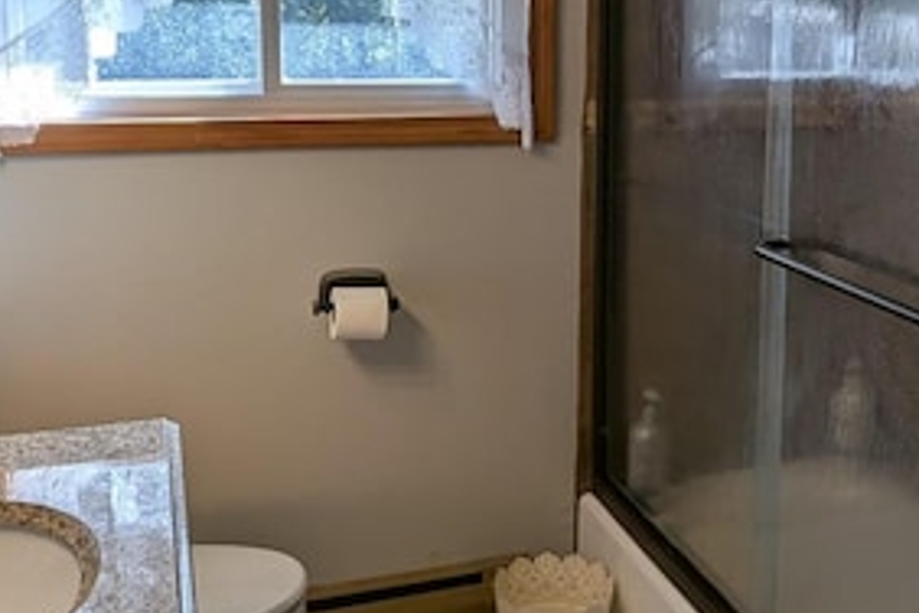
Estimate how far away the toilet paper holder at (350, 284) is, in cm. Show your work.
Opposite edges: (312, 299), (399, 299)
Physical size ≈ 17.4 cm
Apparent size = 399 - 312 = 87 px
Focal length ≈ 1090 px
Depth = focal length * physical size / apparent size = 1090 * 17.4 / 87 = 218.0 cm
